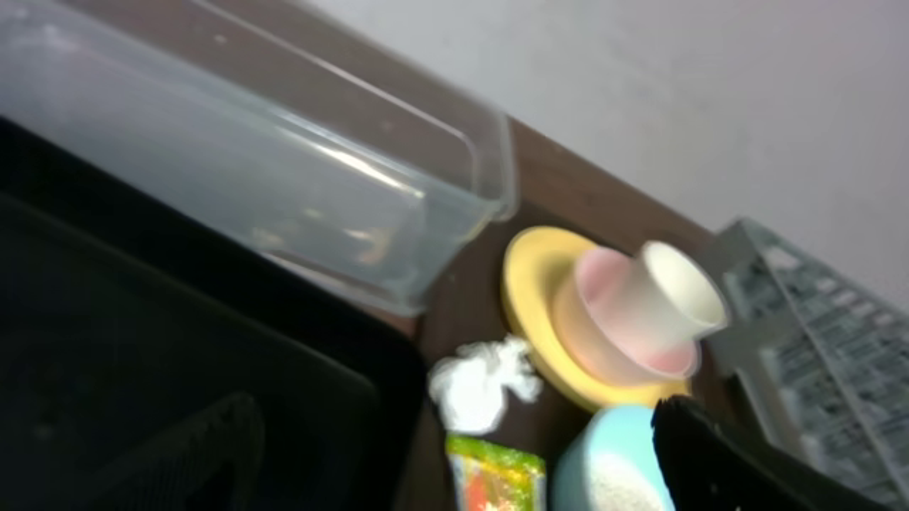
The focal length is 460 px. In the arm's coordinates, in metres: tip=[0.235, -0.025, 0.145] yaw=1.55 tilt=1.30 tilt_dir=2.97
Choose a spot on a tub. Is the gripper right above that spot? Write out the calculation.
Tub: at (284, 169)
Where the gripper would land: below the picture
Offset right in the picture: about -0.058 m
Offset up in the picture: about 0.158 m
Picture right, in the arm's axes = (cos(yaw), sin(yaw)) = (cos(1.55), sin(1.55)) = (0.021, 1.000)
Picture up, in the arm's axes = (-sin(yaw), cos(yaw)) = (-1.000, 0.021)
Move = offset right * picture right + offset up * picture up = -0.058 * (0.021, 1.000) + 0.158 * (-1.000, 0.021) = (-0.159, -0.055) m
Goal = tip + move = (0.235, -0.025) + (-0.159, -0.055) = (0.076, -0.080) m
Length of the move = sqrt((-0.159)^2 + (-0.055)^2) = 0.168 m
Lined up (within 0.02 m)? 0.168 >= 0.02, so no
